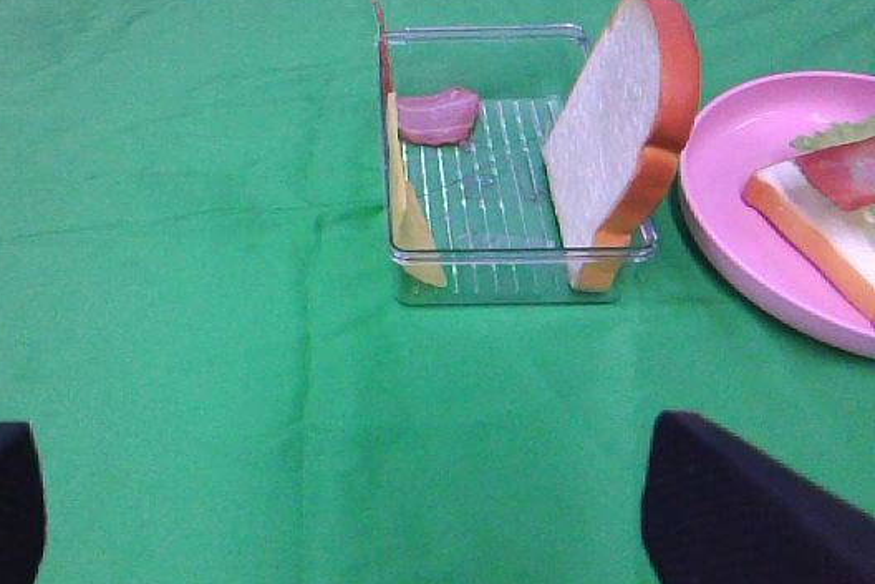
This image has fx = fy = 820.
Please report the distance between the lens and the bread slice @ (836, 238). In mm, please. Format: JSON
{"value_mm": 431}
Does the bread slice @ (836, 238) appear on the left or right relative to the tool tip? Format: JSON
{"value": "right"}
